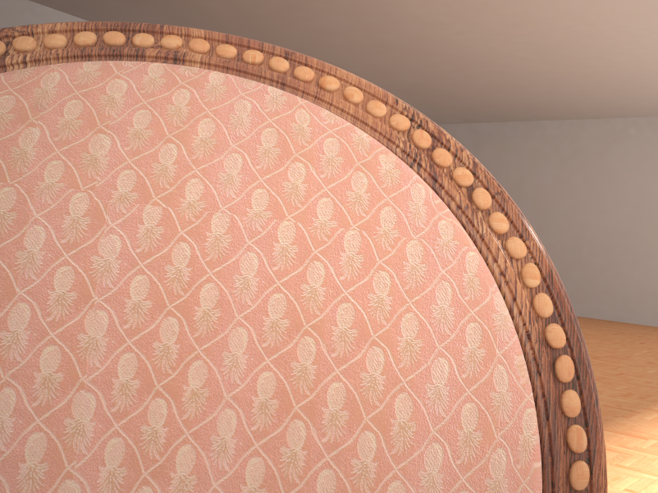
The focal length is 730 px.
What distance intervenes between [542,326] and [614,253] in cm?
1477

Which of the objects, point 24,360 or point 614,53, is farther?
point 614,53

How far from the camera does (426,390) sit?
0.90 feet

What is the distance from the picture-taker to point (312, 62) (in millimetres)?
337

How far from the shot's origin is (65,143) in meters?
0.29

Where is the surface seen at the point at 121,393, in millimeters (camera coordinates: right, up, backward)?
(-77, -54, -274)

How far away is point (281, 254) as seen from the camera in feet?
0.93

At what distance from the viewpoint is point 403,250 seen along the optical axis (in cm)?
29

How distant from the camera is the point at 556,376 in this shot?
0.96ft

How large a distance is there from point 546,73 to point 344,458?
12.1m

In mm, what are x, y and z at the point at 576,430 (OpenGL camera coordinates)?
(99, -74, -288)

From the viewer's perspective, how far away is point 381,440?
0.89ft

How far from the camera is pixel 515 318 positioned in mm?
299

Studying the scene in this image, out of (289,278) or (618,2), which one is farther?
(618,2)

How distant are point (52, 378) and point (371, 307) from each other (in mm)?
120

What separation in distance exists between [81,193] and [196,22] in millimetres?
11229

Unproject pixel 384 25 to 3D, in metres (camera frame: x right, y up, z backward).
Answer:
(0.77, 3.05, -10.02)

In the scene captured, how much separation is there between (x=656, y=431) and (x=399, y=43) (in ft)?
25.9

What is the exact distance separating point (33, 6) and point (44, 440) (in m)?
11.8

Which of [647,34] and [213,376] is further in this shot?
[647,34]

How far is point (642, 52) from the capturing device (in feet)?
32.6

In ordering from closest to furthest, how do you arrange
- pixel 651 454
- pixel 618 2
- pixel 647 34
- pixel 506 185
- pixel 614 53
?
pixel 651 454 < pixel 618 2 < pixel 647 34 < pixel 614 53 < pixel 506 185

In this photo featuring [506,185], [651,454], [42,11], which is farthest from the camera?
[506,185]
